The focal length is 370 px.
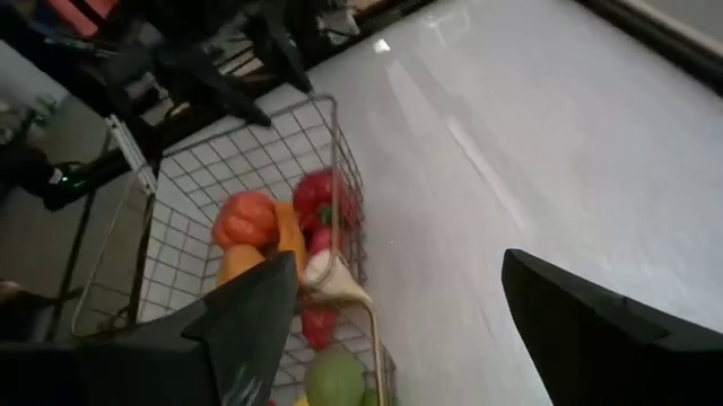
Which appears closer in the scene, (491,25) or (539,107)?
(539,107)

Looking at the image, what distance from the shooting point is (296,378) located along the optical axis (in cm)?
37.3

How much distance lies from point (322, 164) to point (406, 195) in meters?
0.150

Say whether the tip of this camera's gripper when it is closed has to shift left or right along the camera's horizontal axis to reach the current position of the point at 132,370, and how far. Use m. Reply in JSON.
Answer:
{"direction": "left", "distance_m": 0.039}

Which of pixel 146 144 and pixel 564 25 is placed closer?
pixel 564 25

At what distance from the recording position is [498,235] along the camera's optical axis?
1.222ft

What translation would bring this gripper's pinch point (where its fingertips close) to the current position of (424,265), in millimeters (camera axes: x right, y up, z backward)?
(49, -44, -277)

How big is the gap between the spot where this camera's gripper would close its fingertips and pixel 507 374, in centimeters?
25.3

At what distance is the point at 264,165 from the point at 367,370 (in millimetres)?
359

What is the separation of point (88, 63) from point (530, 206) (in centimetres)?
66.2

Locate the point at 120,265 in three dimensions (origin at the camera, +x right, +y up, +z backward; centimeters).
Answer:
(-39.6, -9.5, -57.9)

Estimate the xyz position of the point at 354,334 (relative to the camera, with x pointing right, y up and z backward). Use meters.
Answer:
(-0.014, -0.132, -0.375)

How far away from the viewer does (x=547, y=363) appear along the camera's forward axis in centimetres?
8.4

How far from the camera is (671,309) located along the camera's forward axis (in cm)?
28.4

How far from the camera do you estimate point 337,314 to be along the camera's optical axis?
1.258ft

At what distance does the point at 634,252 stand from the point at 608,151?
11.5 centimetres

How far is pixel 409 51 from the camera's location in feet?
2.007

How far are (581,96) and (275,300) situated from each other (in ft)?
1.513

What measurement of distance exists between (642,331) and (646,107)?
1.412 ft

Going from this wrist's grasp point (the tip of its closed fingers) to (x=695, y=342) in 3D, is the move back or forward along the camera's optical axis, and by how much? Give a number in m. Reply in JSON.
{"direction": "back", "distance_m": 0.052}

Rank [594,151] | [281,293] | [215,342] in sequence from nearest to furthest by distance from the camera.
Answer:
[215,342], [281,293], [594,151]

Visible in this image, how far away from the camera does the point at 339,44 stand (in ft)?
2.208

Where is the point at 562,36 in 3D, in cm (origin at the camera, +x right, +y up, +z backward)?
(26.4, 23.1, -49.1)

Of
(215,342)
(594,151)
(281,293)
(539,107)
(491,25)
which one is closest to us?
(215,342)

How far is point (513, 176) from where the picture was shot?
0.404 m

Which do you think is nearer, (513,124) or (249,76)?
(513,124)

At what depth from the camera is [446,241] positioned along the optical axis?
39.2cm
